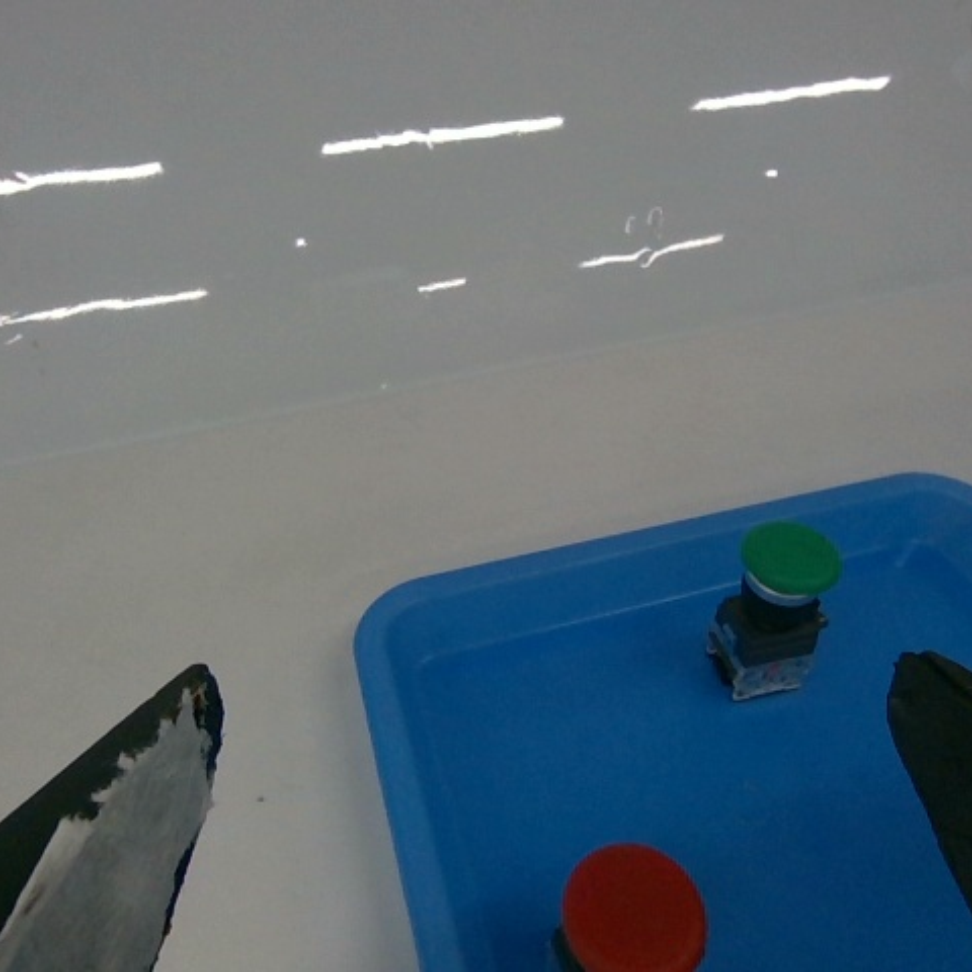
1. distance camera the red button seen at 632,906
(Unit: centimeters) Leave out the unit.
21.3
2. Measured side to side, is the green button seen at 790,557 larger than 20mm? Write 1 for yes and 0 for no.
1
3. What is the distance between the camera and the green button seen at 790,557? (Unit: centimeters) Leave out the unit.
31.1
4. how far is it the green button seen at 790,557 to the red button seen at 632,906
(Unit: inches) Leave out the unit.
5.9
